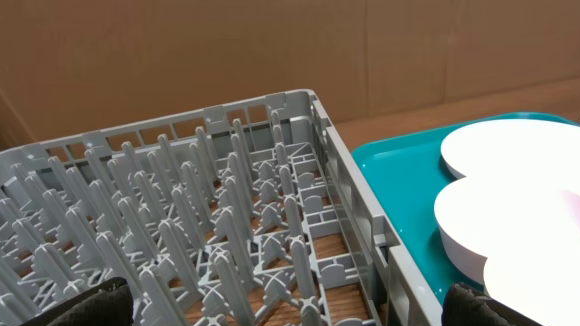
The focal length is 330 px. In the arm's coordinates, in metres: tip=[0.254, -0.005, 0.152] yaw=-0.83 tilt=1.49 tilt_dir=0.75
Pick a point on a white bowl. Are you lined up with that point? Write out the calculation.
White bowl: pixel (549, 284)
Spot straight below the gripper: below the image
Offset right in the image ≈ 0.126 m
Offset up in the image ≈ 0.052 m
Image right, in the arm's axes = (cos(yaw), sin(yaw)) = (cos(-0.83), sin(-0.83)) = (0.675, -0.738)
Image up, in the arm's axes = (-sin(yaw), cos(yaw)) = (0.738, 0.675)
Move = offset right * image right + offset up * image up = 0.126 * (0.675, -0.738) + 0.052 * (0.738, 0.675) = (0.123, -0.058) m
Target = tip + move = (0.254, -0.005) + (0.123, -0.058) = (0.377, -0.063) m
Distance to move = sqrt(0.123^2 + (-0.058)^2) = 0.136 m
Lined up (within 0.02 m)? 0.136 >= 0.02, so no
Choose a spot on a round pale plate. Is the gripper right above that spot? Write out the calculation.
Round pale plate: pixel (500, 215)
Spot straight below the gripper: below the image
Offset right in the image ≈ 0.178 m
Offset up in the image ≈ 0.176 m
Image right, in the arm's axes = (cos(yaw), sin(yaw)) = (cos(-0.83), sin(-0.83)) = (0.675, -0.738)
Image up, in the arm's axes = (-sin(yaw), cos(yaw)) = (0.738, 0.675)
Move = offset right * image right + offset up * image up = 0.178 * (0.675, -0.738) + 0.176 * (0.738, 0.675) = (0.250, -0.013) m
Target = tip + move = (0.254, -0.005) + (0.250, -0.013) = (0.504, -0.018) m
Distance to move = sqrt(0.250^2 + (-0.013)^2) = 0.250 m
Lined up (within 0.02 m)? 0.250 >= 0.02, so no
